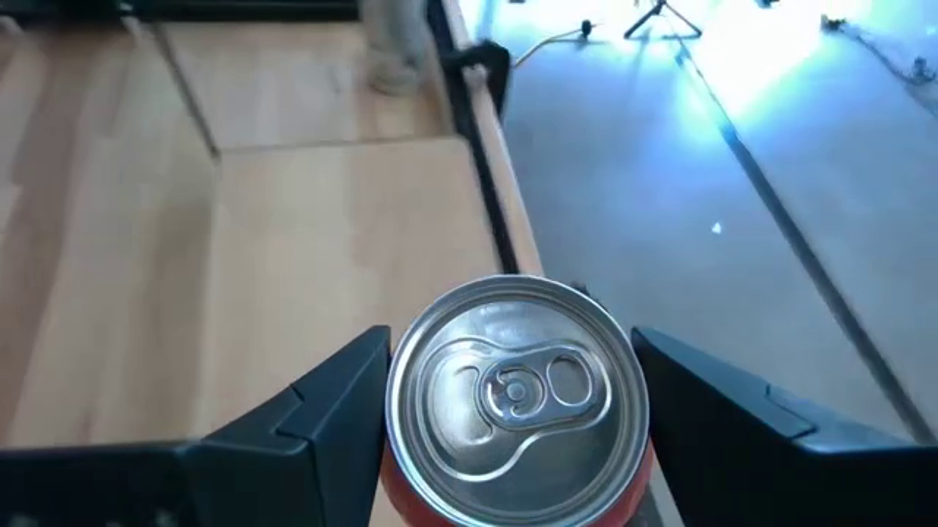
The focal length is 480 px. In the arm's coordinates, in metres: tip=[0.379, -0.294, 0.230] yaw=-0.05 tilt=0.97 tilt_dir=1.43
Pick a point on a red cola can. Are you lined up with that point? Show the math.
Red cola can: pixel (519, 448)
Spot straight below the gripper: (524, 346)
Gap right in the image ~ -0.003 m
Gap up in the image ~ -0.024 m
Image right, in the arm's axes = (cos(yaw), sin(yaw)) = (cos(-0.05), sin(-0.05)) = (0.999, -0.050)
Image up, in the arm's axes = (-sin(yaw), cos(yaw)) = (0.050, 0.999)
Move = gap right * image right + gap up * image up = -0.003 * (0.999, -0.050) + (-0.024) * (0.050, 0.999) = (-0.004, -0.024) m
Target = tip + move = (0.379, -0.294) + (-0.004, -0.024) = (0.375, -0.318) m
Distance to move = sqrt((-0.004)**2 + (-0.024)**2) = 0.024 m
Lined up (within 0.02 m)? 0.024 >= 0.02, so no
